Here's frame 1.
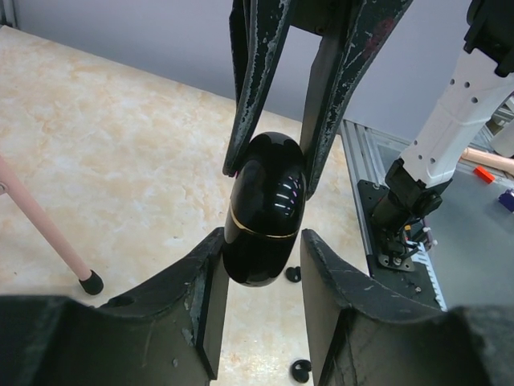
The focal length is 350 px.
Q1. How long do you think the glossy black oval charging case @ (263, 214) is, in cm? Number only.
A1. 5.3

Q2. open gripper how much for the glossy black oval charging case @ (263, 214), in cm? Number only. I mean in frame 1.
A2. 2.3

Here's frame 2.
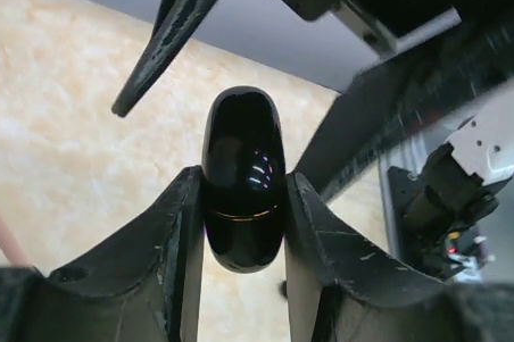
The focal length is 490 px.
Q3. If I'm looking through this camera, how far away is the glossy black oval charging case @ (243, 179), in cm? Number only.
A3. 12.5

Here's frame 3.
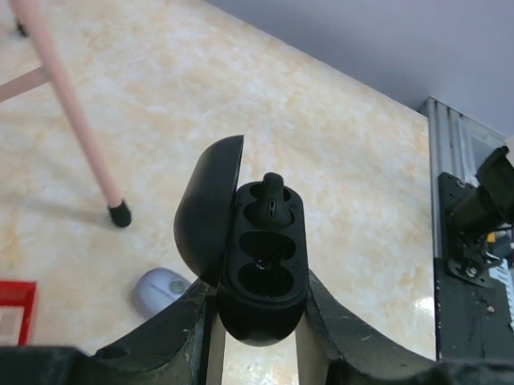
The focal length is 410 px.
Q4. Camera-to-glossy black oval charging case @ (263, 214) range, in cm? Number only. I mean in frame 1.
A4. 10.3

